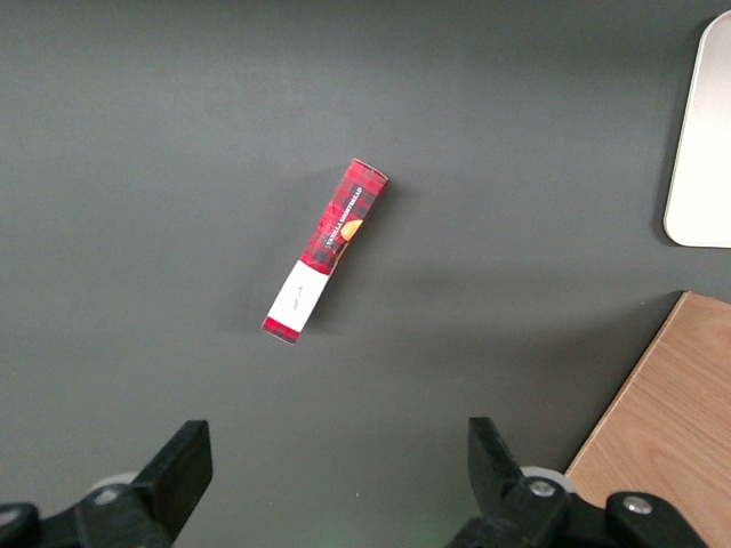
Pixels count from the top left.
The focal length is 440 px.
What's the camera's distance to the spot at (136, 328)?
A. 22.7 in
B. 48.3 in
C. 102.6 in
A
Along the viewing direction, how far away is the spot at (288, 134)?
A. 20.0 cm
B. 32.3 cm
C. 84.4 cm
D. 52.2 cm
D
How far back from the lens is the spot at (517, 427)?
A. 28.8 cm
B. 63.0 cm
B
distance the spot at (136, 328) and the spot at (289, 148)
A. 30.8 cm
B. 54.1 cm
A
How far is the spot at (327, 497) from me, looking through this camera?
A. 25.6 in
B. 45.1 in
A
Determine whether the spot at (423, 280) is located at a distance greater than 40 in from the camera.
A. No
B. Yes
A
